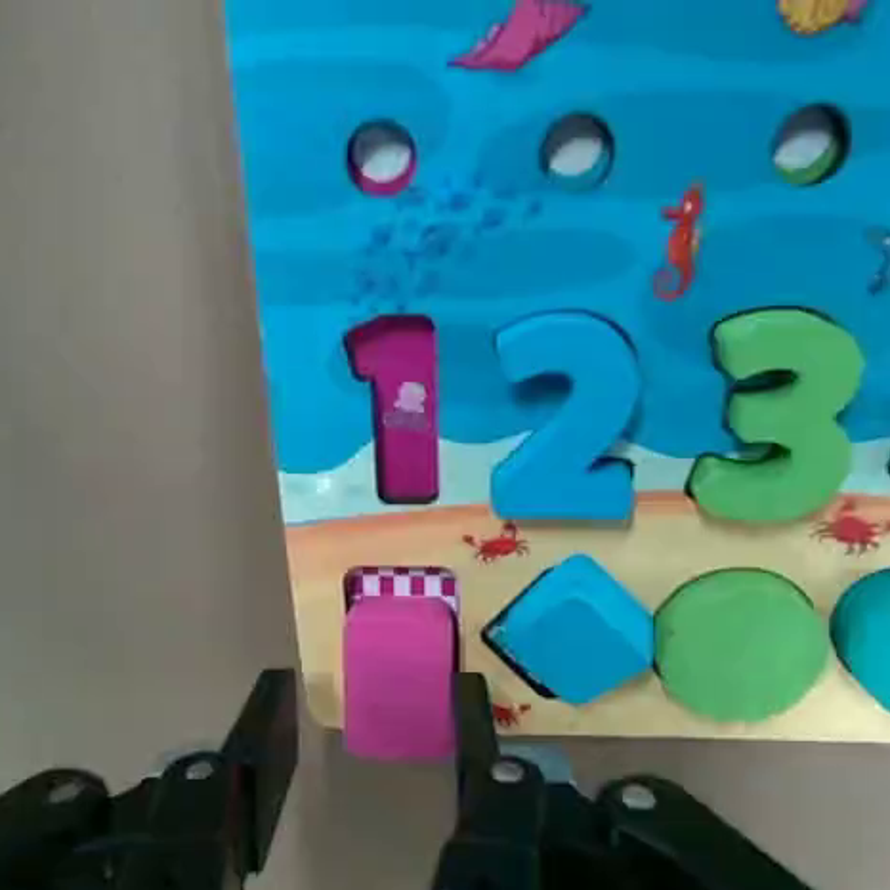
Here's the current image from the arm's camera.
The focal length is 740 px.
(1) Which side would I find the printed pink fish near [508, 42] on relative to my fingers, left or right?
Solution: I'd say right.
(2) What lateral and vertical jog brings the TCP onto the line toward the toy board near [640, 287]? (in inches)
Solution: Translate 1.9 in right and 3.4 in up.
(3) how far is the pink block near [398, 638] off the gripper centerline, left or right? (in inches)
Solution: Should be 0.2 in right.
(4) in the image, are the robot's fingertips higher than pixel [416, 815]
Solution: Yes.
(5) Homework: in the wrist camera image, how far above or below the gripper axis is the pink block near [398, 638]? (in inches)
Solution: Target offset 0.7 in up.
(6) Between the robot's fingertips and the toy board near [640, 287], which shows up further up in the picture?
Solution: The toy board near [640, 287] is further up in the picture.
